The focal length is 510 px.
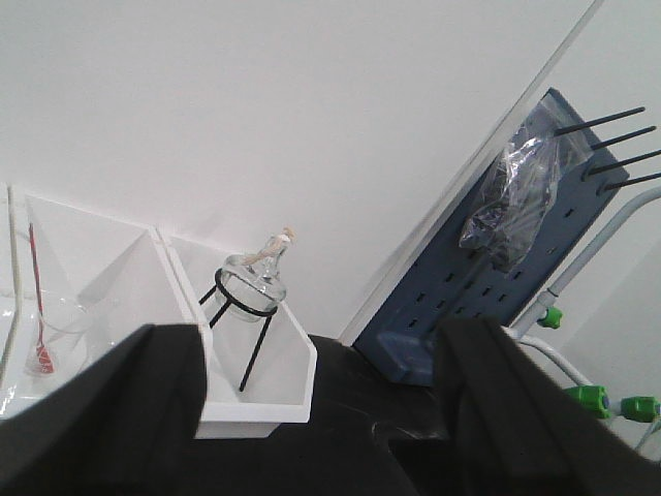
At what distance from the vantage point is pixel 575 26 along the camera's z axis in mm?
764

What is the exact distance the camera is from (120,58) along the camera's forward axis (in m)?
0.50

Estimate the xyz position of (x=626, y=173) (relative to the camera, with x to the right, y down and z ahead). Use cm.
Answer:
(61.8, -11.6, 100.4)

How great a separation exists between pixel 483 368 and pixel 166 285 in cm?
46.6

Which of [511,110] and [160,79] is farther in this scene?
[511,110]

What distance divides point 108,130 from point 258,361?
311 mm

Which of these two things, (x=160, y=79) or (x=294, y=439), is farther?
(x=294, y=439)

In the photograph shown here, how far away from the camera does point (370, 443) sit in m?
0.71

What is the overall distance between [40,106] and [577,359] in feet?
4.71

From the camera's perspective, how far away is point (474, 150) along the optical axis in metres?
0.82

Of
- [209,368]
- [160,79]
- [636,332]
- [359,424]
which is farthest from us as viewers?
[636,332]

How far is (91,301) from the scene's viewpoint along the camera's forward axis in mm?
592

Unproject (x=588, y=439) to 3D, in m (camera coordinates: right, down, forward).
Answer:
(0.041, 0.031, 0.076)

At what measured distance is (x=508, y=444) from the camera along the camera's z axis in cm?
7.6

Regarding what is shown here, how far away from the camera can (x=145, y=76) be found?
1.692 feet

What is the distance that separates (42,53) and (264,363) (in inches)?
15.65

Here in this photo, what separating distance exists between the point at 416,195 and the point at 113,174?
1.512ft

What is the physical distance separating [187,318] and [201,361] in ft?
1.28

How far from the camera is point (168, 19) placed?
496mm

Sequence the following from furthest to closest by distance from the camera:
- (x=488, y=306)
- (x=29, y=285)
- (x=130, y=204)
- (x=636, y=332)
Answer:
1. (x=636, y=332)
2. (x=488, y=306)
3. (x=130, y=204)
4. (x=29, y=285)

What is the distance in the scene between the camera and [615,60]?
0.84 meters

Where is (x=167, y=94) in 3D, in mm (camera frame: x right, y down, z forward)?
(-152, -144, 536)

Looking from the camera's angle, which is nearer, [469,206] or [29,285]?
[29,285]
